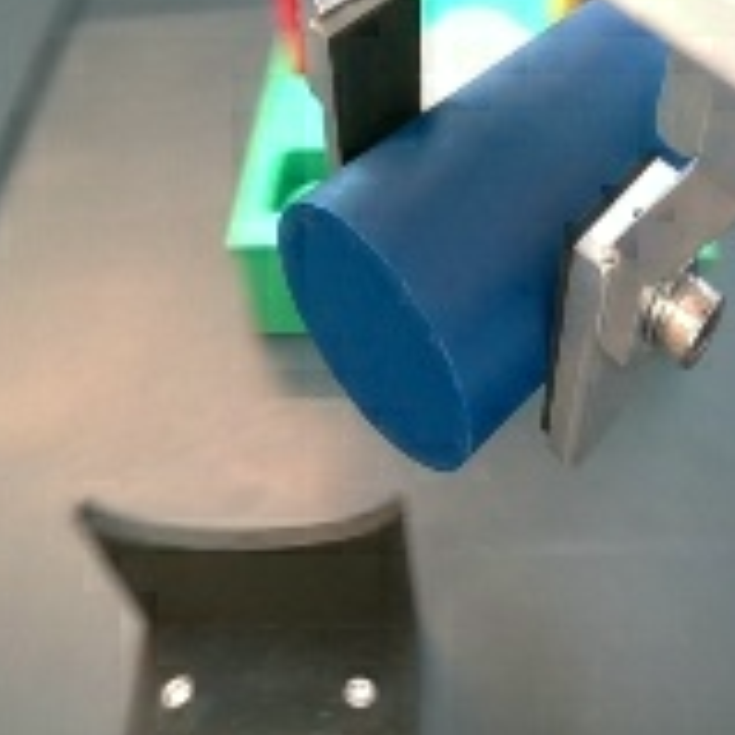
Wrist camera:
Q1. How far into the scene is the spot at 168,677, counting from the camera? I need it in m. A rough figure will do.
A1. approx. 0.31 m

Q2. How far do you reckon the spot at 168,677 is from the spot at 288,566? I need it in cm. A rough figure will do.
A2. approx. 7 cm

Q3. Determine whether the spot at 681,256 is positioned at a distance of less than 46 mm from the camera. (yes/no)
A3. no

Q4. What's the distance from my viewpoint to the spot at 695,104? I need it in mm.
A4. approx. 92 mm

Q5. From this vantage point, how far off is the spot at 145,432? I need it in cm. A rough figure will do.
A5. approx. 38 cm

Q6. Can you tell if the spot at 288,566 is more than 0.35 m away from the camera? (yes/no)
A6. no

